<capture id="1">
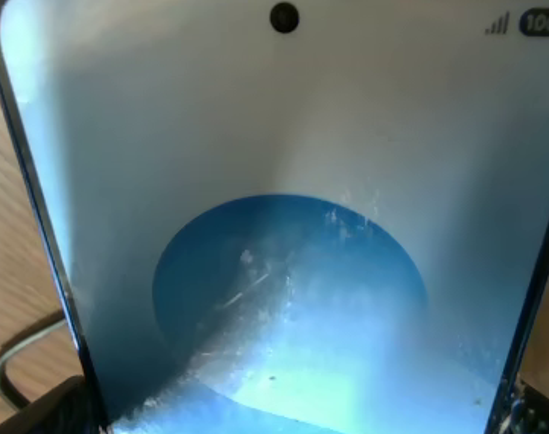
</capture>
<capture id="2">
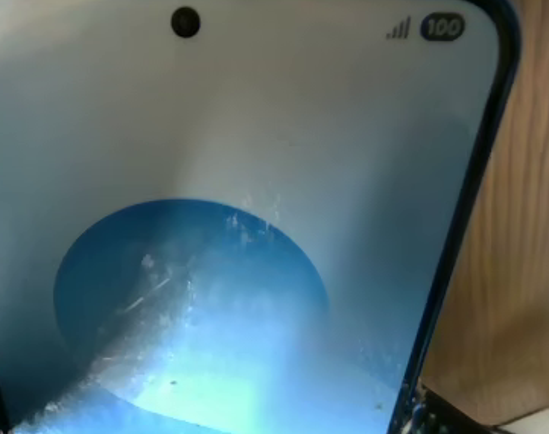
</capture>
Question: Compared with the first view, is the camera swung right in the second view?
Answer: yes

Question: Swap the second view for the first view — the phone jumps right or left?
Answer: right

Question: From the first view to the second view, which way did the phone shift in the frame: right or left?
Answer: left

